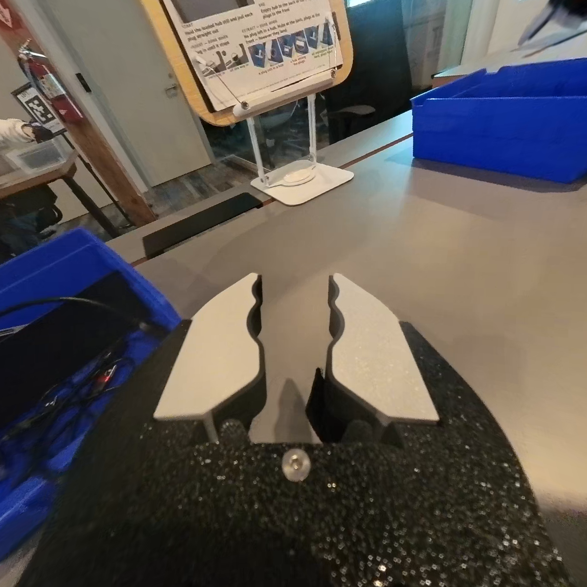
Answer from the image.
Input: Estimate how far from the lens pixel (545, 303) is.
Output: About 23.0 centimeters.
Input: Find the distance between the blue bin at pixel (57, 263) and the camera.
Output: About 34.0 centimeters.
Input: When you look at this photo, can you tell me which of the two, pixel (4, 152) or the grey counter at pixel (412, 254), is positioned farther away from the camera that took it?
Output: Pixel (4, 152).
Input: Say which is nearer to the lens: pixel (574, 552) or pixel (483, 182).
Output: Pixel (574, 552).
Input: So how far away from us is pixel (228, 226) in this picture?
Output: About 48.2 centimeters.
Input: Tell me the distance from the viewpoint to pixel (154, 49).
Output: About 270.5 centimeters.
